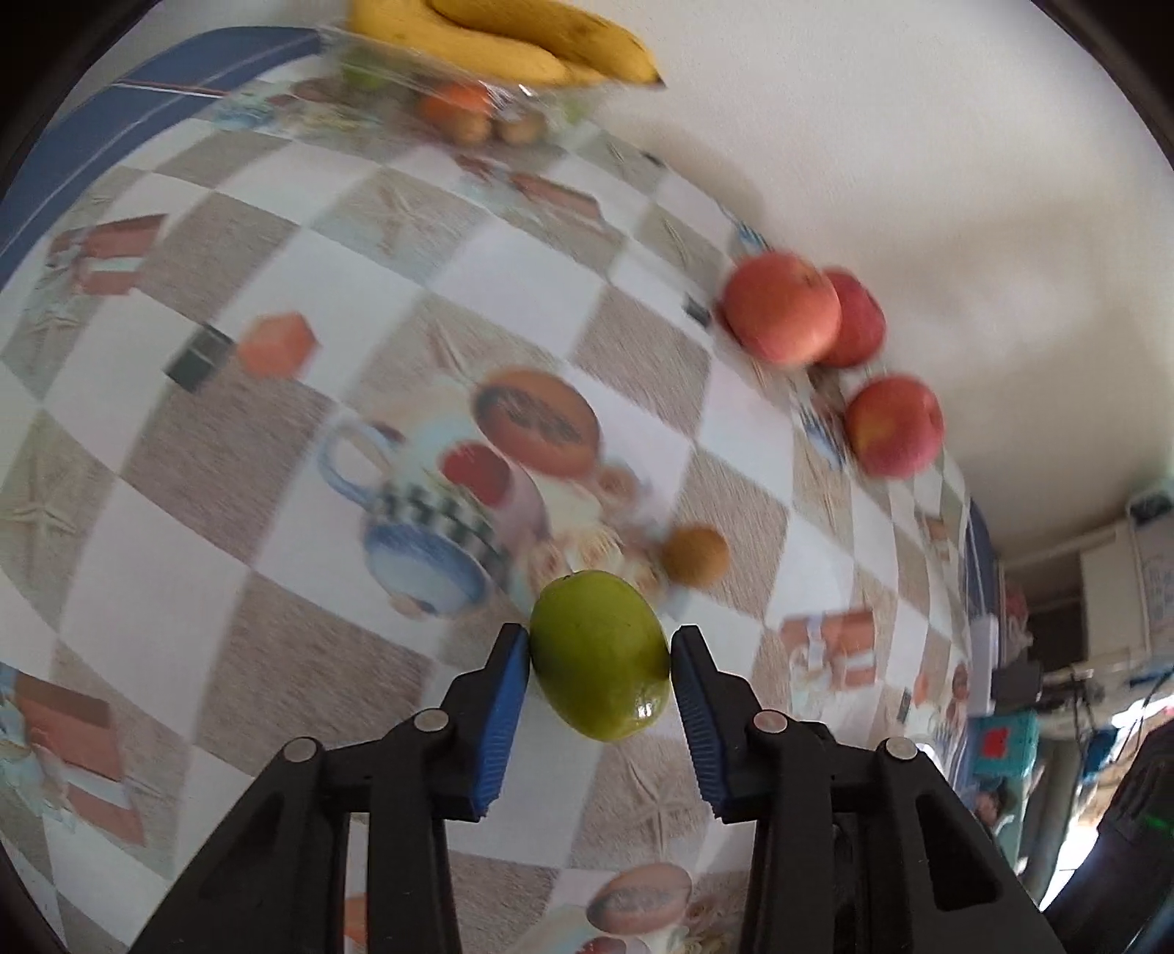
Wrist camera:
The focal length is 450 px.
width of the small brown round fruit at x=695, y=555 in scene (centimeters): 2.6
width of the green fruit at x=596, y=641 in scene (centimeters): 3.5
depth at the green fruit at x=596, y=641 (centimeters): 10.7
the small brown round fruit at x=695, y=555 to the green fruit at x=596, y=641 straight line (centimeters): 6.6
